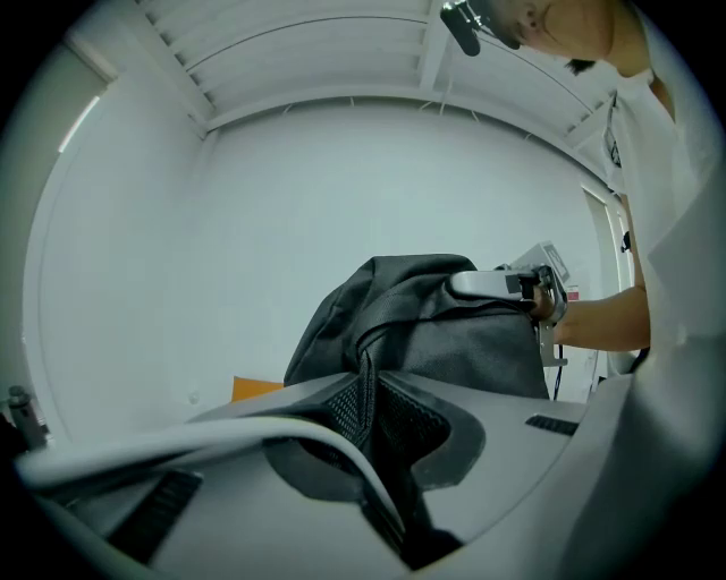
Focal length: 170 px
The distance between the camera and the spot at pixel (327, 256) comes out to 36.6 in.
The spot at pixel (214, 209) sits 36.7 in from the camera.
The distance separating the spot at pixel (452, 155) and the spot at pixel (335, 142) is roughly 34.5 in.
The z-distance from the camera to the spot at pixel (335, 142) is 39.5 in.
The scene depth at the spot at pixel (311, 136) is 39.5 in.
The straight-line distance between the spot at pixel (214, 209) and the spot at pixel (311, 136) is 35.0 in.
